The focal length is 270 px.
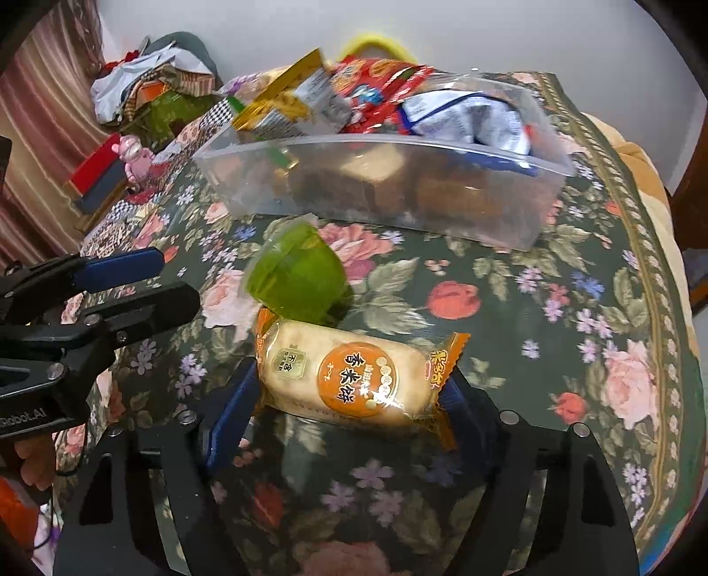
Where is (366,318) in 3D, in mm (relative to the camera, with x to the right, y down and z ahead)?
(11, 13, 143)

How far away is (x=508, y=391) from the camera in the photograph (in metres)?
0.108

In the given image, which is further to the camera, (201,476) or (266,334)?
(266,334)

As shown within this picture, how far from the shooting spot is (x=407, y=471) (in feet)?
0.314

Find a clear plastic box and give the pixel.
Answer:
(509,203)

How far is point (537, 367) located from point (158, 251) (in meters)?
0.218

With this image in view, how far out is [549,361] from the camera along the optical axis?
0.359ft

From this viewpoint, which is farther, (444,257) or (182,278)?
(182,278)

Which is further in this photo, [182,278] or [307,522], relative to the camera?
[182,278]

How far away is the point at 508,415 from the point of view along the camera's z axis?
67 mm

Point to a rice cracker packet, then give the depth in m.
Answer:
(350, 377), 0.092 m

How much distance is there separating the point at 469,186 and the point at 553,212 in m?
0.102

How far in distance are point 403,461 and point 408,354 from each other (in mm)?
50

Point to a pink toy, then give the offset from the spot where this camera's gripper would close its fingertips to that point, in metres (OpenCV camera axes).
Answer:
[133, 155], offset (-0.734, -0.514, 0.510)

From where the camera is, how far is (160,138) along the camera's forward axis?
3.436 feet

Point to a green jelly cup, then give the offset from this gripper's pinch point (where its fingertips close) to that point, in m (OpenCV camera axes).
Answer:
[301, 277], offset (-0.021, -0.044, -0.005)

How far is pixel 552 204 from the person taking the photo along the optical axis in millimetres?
113

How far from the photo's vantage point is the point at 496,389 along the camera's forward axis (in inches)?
4.32

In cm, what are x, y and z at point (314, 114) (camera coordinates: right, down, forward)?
(-1.8, -10.6, 13.6)

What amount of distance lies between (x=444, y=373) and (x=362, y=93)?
7.85 inches

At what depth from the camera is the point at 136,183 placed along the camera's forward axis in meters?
0.711
